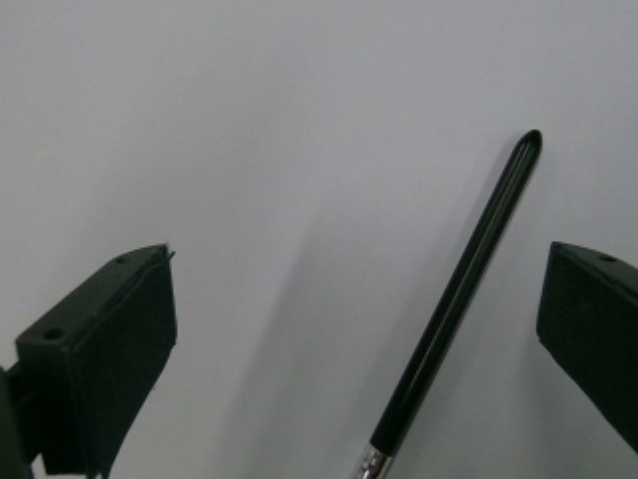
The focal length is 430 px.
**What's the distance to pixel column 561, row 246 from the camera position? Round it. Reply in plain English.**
Pixel column 561, row 246 has a depth from the camera of 4 in.

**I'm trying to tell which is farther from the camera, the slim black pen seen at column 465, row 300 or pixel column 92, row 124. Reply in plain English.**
Between the slim black pen seen at column 465, row 300 and pixel column 92, row 124, the object deeper in the scene is pixel column 92, row 124.

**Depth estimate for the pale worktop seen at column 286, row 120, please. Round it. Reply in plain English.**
Looking through the camera, the pale worktop seen at column 286, row 120 is about 6 in away.

